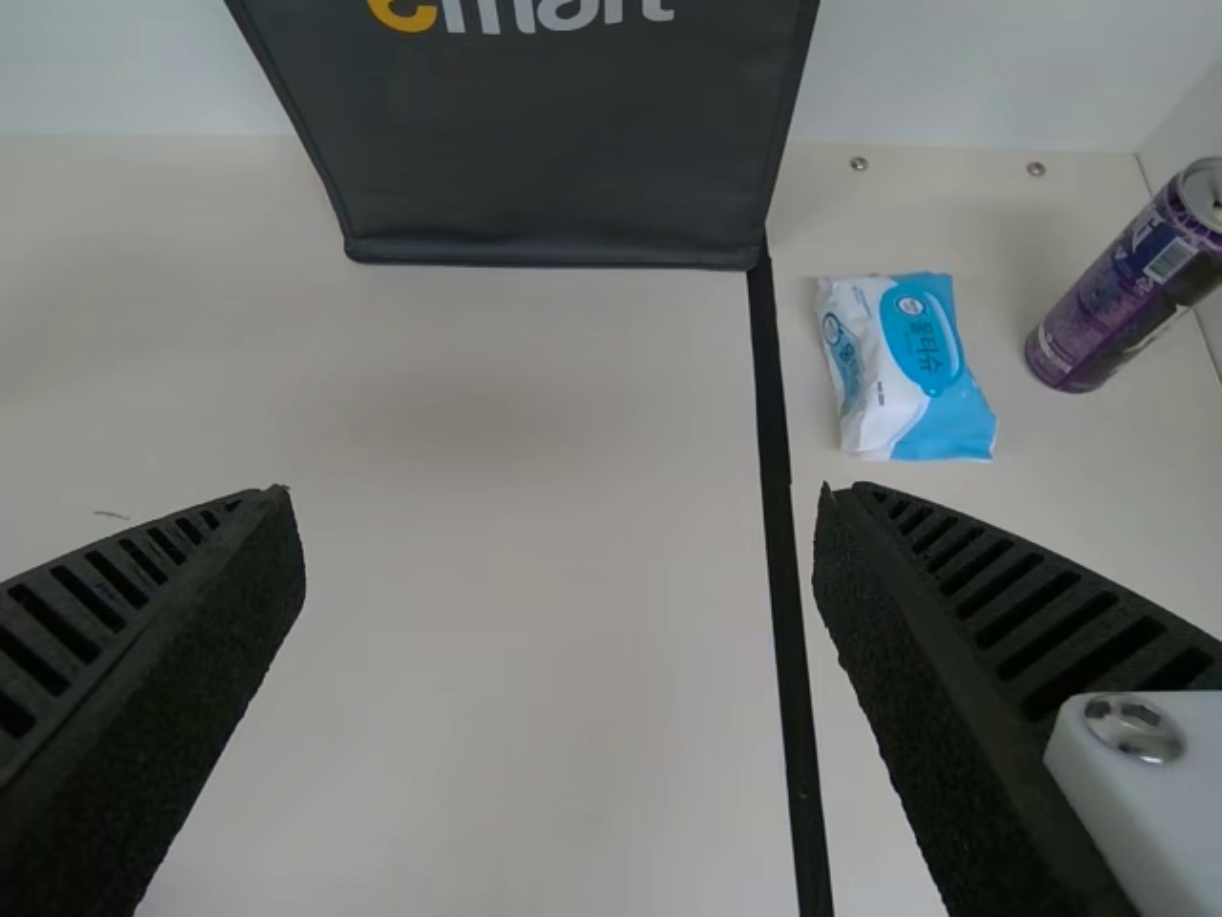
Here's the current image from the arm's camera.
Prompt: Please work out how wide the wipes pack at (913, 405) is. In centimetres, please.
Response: 7.8cm

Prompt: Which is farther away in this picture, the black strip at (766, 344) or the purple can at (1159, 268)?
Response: the black strip

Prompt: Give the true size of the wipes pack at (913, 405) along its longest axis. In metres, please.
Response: 0.118m

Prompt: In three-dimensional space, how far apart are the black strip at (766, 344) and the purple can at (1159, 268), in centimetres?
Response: 22.3cm

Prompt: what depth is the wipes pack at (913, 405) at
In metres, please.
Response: 0.438m

